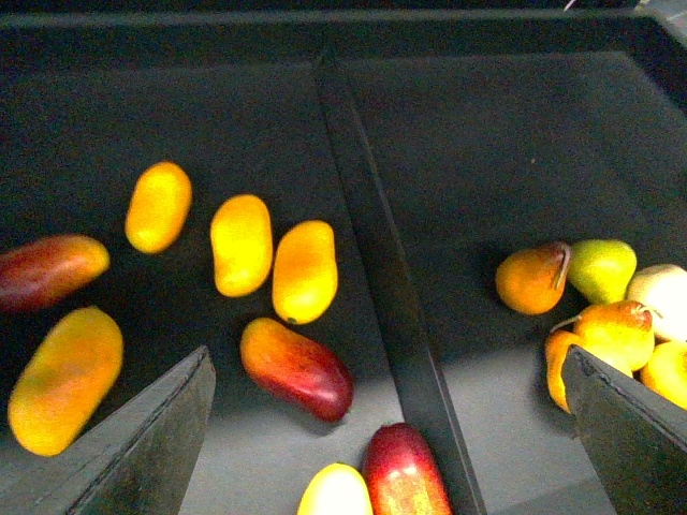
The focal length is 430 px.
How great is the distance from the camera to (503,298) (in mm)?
472

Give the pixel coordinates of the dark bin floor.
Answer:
[216, 106]

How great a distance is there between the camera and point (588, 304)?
494 millimetres

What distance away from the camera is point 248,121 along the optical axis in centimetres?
58.4

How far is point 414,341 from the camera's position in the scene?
409mm

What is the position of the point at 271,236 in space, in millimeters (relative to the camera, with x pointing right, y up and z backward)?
(-79, 28, -466)

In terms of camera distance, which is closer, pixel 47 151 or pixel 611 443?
pixel 611 443

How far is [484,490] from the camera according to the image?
386 millimetres

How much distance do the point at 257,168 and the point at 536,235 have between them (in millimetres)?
363

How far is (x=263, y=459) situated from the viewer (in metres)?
0.380

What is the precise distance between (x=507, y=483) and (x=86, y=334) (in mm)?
399

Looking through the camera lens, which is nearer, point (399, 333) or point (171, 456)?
point (171, 456)

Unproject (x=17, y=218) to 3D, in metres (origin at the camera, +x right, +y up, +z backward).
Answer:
(-0.353, 0.048, -0.458)

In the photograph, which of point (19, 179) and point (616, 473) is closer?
point (616, 473)

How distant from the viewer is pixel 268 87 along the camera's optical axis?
0.623m

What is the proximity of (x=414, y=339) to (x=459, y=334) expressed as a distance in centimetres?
7.7

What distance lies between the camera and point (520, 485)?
39.1 centimetres

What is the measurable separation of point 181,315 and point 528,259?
36.6 cm
